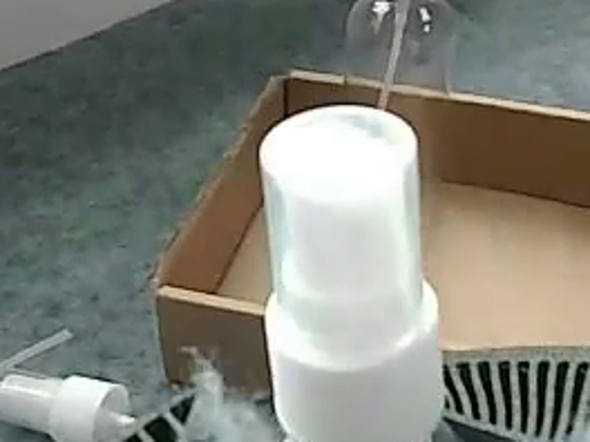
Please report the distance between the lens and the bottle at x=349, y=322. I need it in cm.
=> Somewhere near 11.2 centimetres.
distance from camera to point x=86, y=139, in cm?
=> Approximately 51.9 centimetres.
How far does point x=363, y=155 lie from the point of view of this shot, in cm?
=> Looks like 10.6 centimetres.
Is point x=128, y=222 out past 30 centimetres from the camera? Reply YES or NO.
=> YES
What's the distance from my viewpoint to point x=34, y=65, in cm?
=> I'd estimate 58.4 centimetres.
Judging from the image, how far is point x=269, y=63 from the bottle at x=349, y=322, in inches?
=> That's roughly 19.1 inches.
